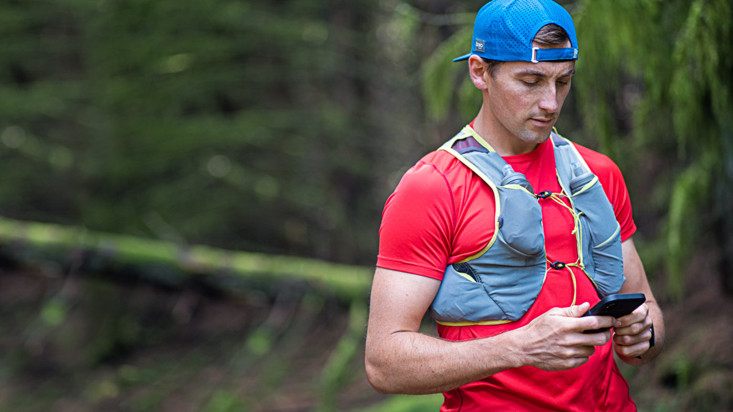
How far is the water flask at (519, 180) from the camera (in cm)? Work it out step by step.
Edge pixels: (500, 184), (534, 192)
Real span ≈ 5.6 cm
Span in pixels = √((534 - 500)² + (192 - 184)²) = 35 px
Focal length ≈ 2650 px
Depth = focal length × real span / span in pixels = 2650 × 5.6 / 35 = 424.0 cm
